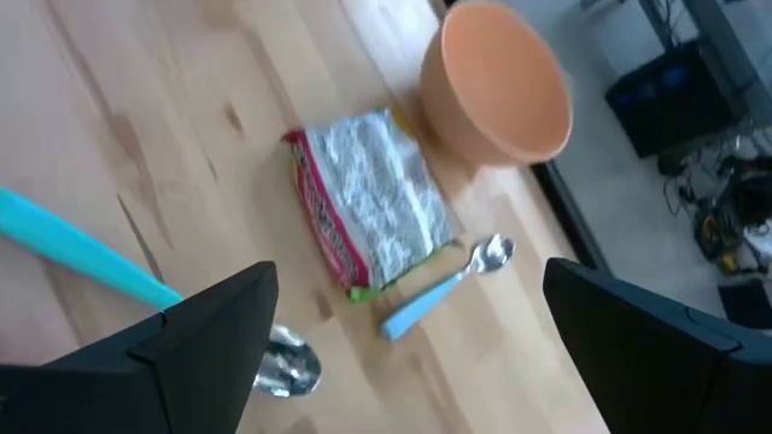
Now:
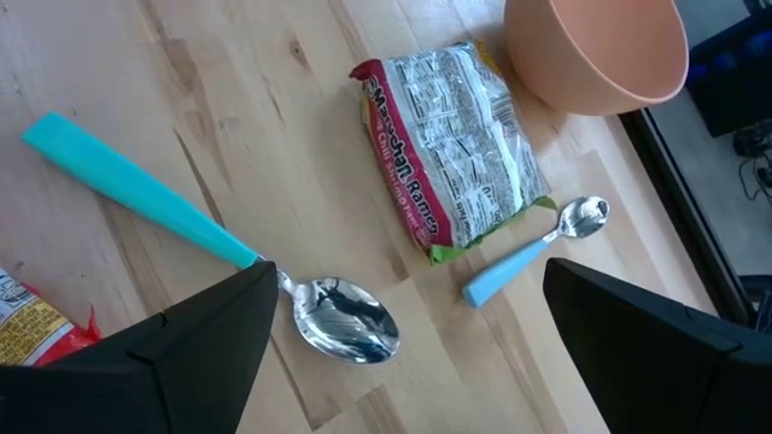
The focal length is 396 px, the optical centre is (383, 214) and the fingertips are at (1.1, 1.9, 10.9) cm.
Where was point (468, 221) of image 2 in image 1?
[382, 267]
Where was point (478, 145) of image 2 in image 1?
[391, 200]
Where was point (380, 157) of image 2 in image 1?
[307, 212]
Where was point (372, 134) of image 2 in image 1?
[299, 191]
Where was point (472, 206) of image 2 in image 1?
[386, 254]
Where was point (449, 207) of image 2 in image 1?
[365, 256]
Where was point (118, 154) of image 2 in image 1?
[64, 223]
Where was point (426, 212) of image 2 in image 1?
[347, 260]
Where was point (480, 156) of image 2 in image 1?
[393, 210]
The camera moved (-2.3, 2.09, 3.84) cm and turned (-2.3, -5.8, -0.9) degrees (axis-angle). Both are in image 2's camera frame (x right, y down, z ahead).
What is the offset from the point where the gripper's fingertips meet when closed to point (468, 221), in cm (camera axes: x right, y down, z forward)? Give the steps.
In image 1: (382, 267)
Lens distortion: small
Without the rotation = (382, 267) rotated by (2.3, 5.8, 0.9) degrees = (421, 251)
Shift in x = 421 − 468 = -47 px
Pixels from centre = 421 − 383 = 38 px
Depth = (focal length × move right − pixels from centre × move ahead) / shift = (396 × (-2.3) − 38 × 3.84) / (-47) = (-910.8 − 145.92) / (-47) = -1056.72 / (-47) = 22.5 cm
Right of the camera = (x − centre x) × depth / focal length = (468 − 383) × 22.5 / 396 = 4.8 cm
Down from the camera = (y − centre y) × depth / focal length = (221 − 214) × 22.5 / 396 = 0.4 cm
From the fingertips = (right, down, depth) − fingertips = (4.8, 0.4, 22.5) − (1.1, 1.9, 10.9) = (3.7, -1.5, 11.6) cm
Is that point where the fingertips would close? no
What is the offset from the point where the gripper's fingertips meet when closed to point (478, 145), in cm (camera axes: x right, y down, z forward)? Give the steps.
In image 1: (391, 200)
Lens distortion: small
Without the rotation = (391, 200) rotated by (2.3, 5.8, 0.9) degrees = (432, 184)
Shift in x = 432 − 478 = -46 px
Pixels from centre = 432 − 383 = 49 px
Depth = (focal length × move right − pixels from centre × move ahead) / shift = (396 × (-2.3) − 49 × 3.84) / (-46) = (-910.8 − 188.16) / (-46) = -1098.96 / (-46) = 23.9 cm
Right of the camera = (x − centre x) × depth / focal length = (478 − 383) × 23.9 / 396 = 5.7 cm
Down from the camera = (y − centre y) × depth / focal length = (145 − 214) × 23.9 / 396 = -4.2 cm
From the fingertips = (right, down, depth) − fingertips = (5.7, -4.2, 23.9) − (1.1, 1.9, 10.9) = (4.6, -6.1, 13.0) cm
Is that point where the fingertips would close? no
